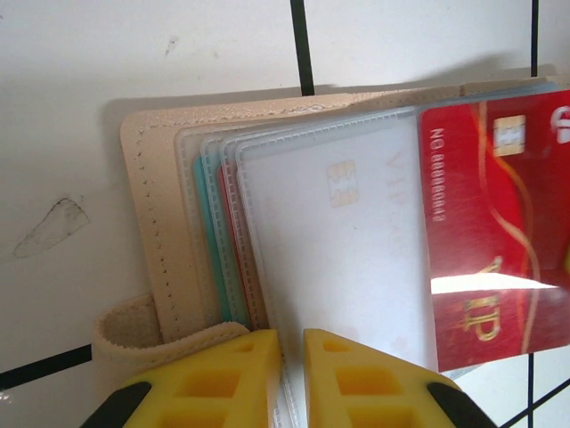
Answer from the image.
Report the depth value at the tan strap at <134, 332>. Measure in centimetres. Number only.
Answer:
8.1
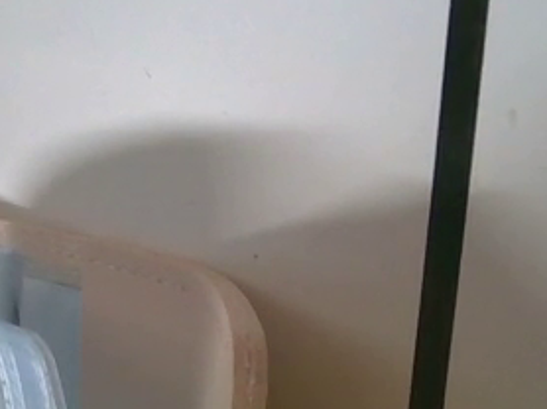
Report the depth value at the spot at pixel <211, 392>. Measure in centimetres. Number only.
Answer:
9.4
